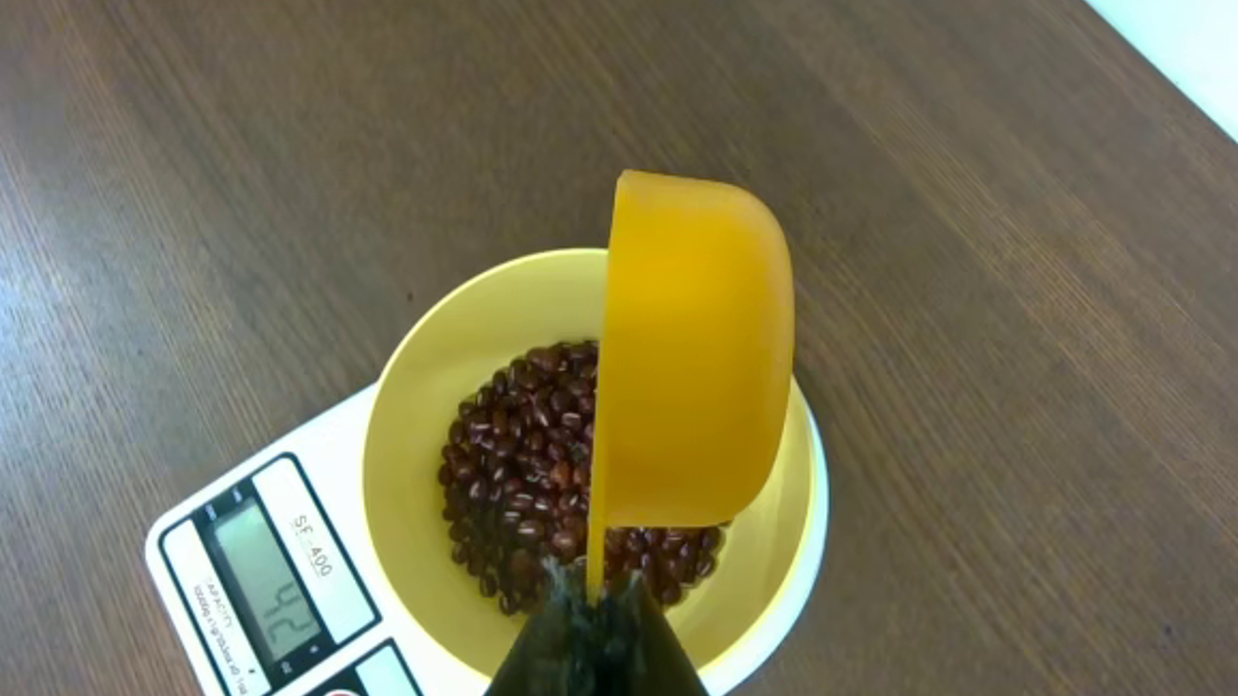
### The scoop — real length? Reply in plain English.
Looks like 5.9cm.

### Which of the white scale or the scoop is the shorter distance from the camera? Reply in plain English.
the scoop

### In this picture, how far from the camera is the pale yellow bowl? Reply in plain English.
Close to 21.4cm.

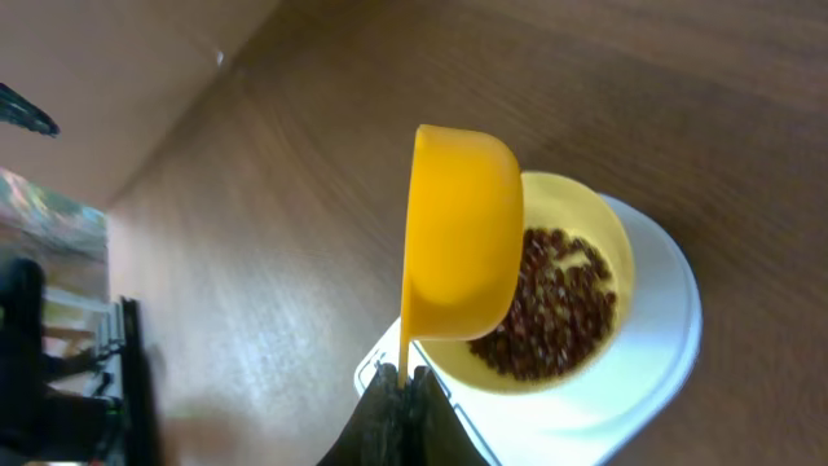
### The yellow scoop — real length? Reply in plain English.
Looks like 5.9cm.

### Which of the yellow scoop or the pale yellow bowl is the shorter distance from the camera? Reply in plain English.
the yellow scoop

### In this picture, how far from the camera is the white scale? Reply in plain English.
Close to 21.8cm.

